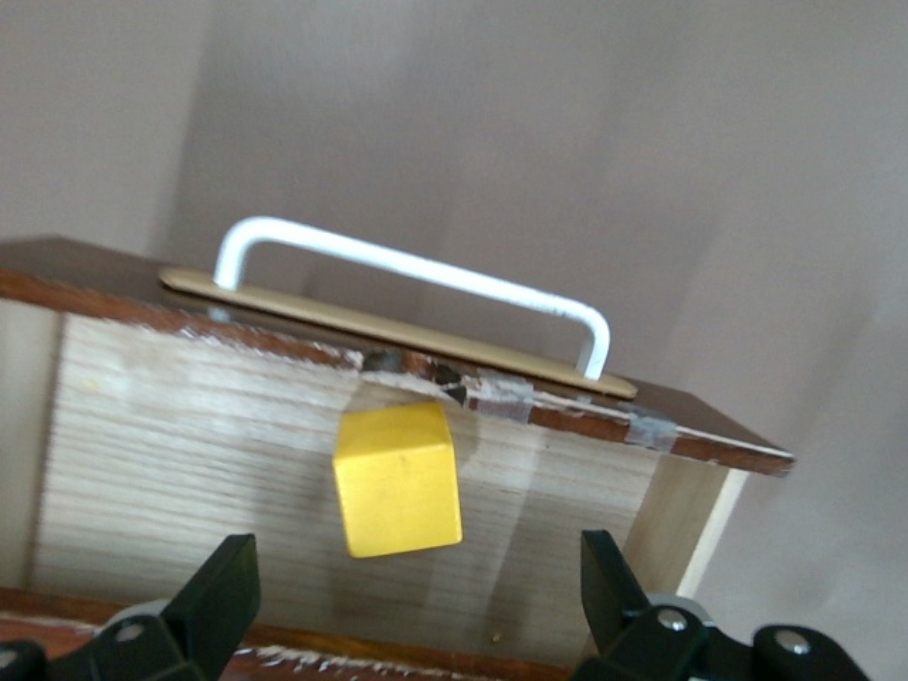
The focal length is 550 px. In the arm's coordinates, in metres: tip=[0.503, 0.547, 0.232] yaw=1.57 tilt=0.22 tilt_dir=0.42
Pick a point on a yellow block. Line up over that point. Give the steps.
Yellow block: at (399, 478)
Where the gripper would land: (415, 448)
Offset right in the picture ≈ -0.007 m
Offset up in the picture ≈ -0.011 m
Picture right, in the arm's axes = (cos(yaw), sin(yaw)) = (cos(1.57), sin(1.57)) = (0.001, 1.000)
Picture up, in the arm's axes = (-sin(yaw), cos(yaw)) = (-1.000, 0.001)
Move = offset right × picture right + offset up × picture up = -0.007 × (0.001, 1.000) + (-0.011) × (-1.000, 0.001) = (0.011, -0.007) m
New position = tip + move = (0.503, 0.547) + (0.011, -0.007) = (0.514, 0.540) m
Distance to move = √(0.011² + (-0.007)²) = 0.013 m
Lined up to begin with (within 0.02 m)? 0.013 < 0.02, so yes
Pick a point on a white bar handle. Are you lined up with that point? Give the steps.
White bar handle: at (413, 268)
Where the gripper would land: (415, 448)
Offset right in the picture ≈ 0.001 m
Offset up in the picture ≈ 0.068 m
Picture right, in the arm's axes = (cos(yaw), sin(yaw)) = (cos(1.57), sin(1.57)) = (0.001, 1.000)
Picture up, in the arm's axes = (-sin(yaw), cos(yaw)) = (-1.000, 0.001)
Move = offset right × picture right + offset up × picture up = 0.001 × (0.001, 1.000) + 0.068 × (-1.000, 0.001) = (-0.068, 0.001) m
New position = tip + move = (0.503, 0.547) + (-0.068, 0.001) = (0.435, 0.548) m
Distance to move = √((-0.068)² + 0.001²) = 0.068 m
Lined up (within 0.02 m)? 0.068 ≥ 0.02, so no
